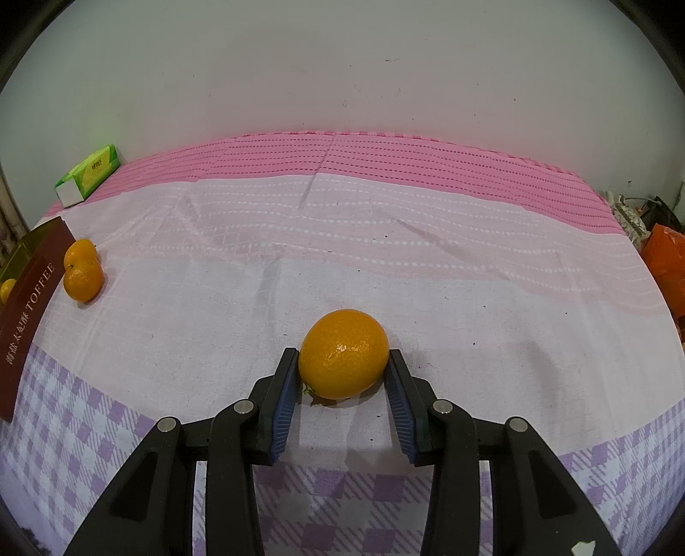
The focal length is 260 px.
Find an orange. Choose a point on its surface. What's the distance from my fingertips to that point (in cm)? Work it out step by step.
Where the fingertips would meet: pixel (342, 363), depth ≈ 12.9 cm
Orange: pixel (343, 354), depth ≈ 9.5 cm
Forward = object depth − fingertip depth = 9.5 − 12.9 = -3.4 cm
Right of the fingertips ≈ 0.0 cm
Down from the fingertips ≈ -1.3 cm
Distance = √(forward² + right² + down²) = √((-3.4)² + 0.0² + (-1.3)²) = 3.6 cm
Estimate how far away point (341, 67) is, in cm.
25.5
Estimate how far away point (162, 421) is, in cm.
6.2
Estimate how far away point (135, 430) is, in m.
0.09
